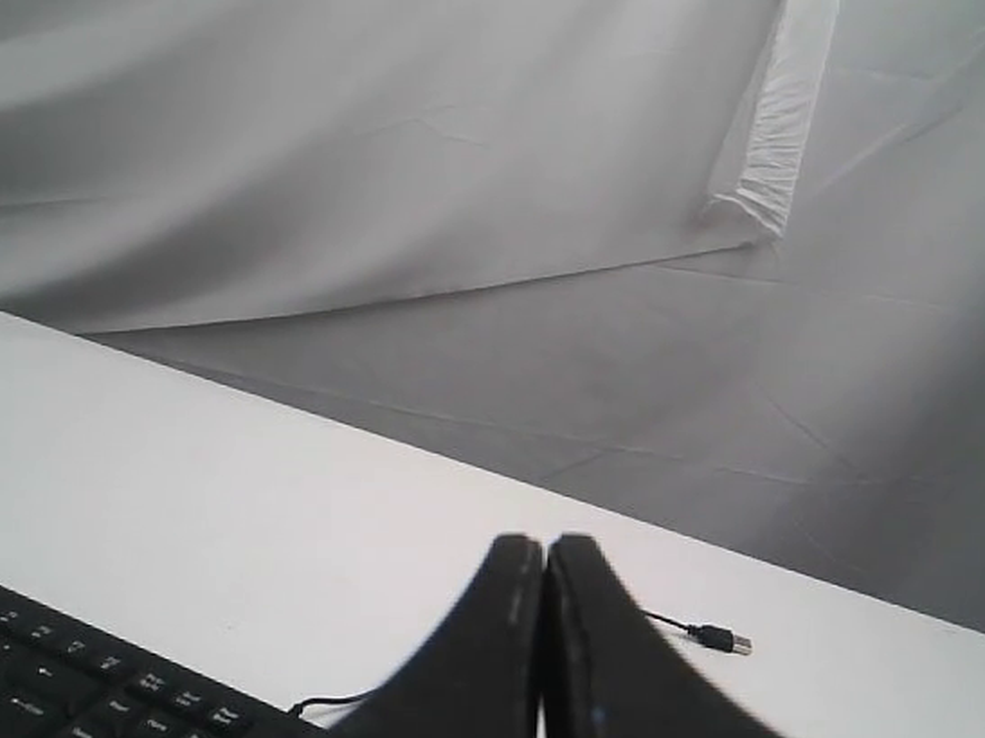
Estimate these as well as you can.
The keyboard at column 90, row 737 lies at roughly 35 cm from the camera.
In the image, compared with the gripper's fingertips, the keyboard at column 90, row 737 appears lower.
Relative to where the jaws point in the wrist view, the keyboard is 18 cm down.
